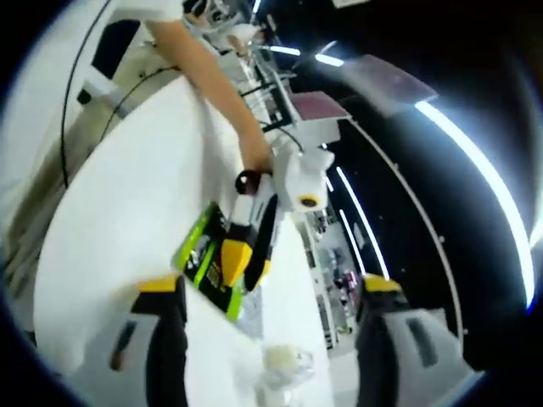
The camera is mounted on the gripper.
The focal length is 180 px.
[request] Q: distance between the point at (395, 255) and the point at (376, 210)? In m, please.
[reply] 1.236m
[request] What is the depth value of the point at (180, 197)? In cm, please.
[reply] 16.2cm
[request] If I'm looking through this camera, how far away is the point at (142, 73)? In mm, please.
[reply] 833mm
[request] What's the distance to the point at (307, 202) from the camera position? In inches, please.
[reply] 9.0in
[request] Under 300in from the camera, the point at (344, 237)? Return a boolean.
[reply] true
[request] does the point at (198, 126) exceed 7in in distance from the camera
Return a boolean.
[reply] true
